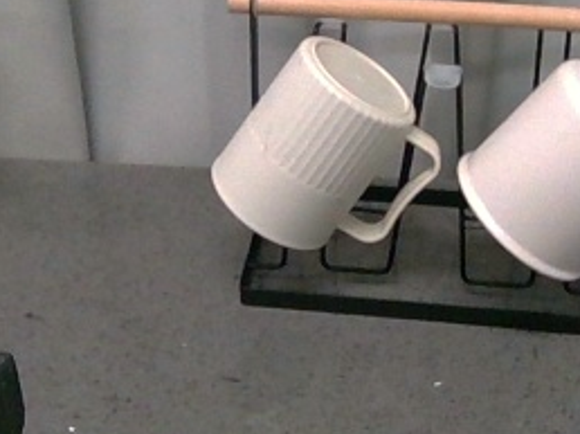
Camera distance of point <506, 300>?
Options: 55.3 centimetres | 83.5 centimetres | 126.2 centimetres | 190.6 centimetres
55.3 centimetres
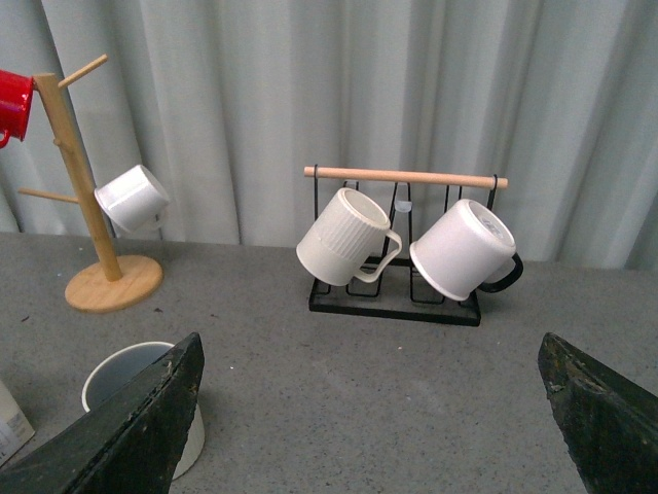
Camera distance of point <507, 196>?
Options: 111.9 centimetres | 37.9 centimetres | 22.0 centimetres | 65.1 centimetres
65.1 centimetres
